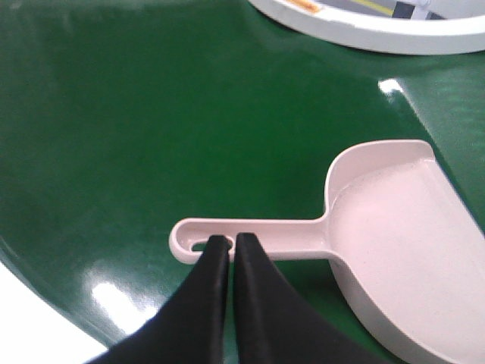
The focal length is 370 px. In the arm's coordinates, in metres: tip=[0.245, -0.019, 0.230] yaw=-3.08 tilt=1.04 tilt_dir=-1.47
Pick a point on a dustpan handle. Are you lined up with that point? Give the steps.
Dustpan handle: at (286, 239)
Where the gripper would land if lowered straight down: (233, 258)
Offset right in the image ≈ 0.037 m
Offset up in the image ≈ 0.079 m
Image right, in the arm's axes = (cos(yaw), sin(yaw)) = (cos(-3.08), sin(-3.08)) = (-0.998, -0.062)
Image up, in the arm's axes = (-sin(yaw), cos(yaw)) = (0.062, -0.998)
Move = offset right * image right + offset up * image up = 0.037 * (-0.998, -0.062) + 0.079 * (0.062, -0.998) = (-0.032, -0.081) m
New position = tip + move = (0.245, -0.019) + (-0.032, -0.081) = (0.213, -0.100) m
Distance to move = sqrt((-0.032)^2 + (-0.081)^2) = 0.087 m
Lined up (within 0.02 m)? 0.087 >= 0.02, so no
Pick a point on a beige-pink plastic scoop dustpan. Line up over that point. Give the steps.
Beige-pink plastic scoop dustpan: at (399, 238)
Where the gripper would land if lowered straight down: (233, 258)
Offset right in the image ≈ 0.151 m
Offset up in the image ≈ 0.112 m
Image right, in the arm's axes = (cos(yaw), sin(yaw)) = (cos(-3.08), sin(-3.08)) = (-0.998, -0.062)
Image up, in the arm's axes = (-sin(yaw), cos(yaw)) = (0.062, -0.998)
Move = offset right * image right + offset up * image up = 0.151 * (-0.998, -0.062) + 0.112 * (0.062, -0.998) = (-0.144, -0.121) m
New position = tip + move = (0.245, -0.019) + (-0.144, -0.121) = (0.101, -0.140) m
Distance to move = sqrt((-0.144)^2 + (-0.121)^2) = 0.188 m
Lined up before the move (within 0.02 m)? 0.188 >= 0.02, so no
